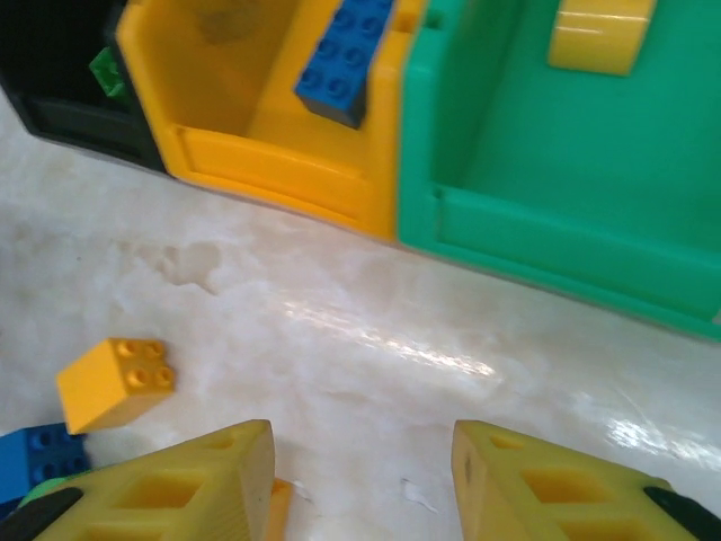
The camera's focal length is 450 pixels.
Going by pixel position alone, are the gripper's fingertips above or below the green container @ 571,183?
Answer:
Below
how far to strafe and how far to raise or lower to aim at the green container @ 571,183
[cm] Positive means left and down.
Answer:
-8.6, -2.8
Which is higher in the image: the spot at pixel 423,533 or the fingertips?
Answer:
The fingertips
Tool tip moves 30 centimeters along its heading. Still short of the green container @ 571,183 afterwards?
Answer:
Nope
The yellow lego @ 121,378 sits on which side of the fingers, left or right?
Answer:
left
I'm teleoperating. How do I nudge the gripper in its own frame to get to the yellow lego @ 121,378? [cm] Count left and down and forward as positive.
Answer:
11.2, 6.0, 9.6
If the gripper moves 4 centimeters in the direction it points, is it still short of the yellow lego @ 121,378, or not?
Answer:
Yep
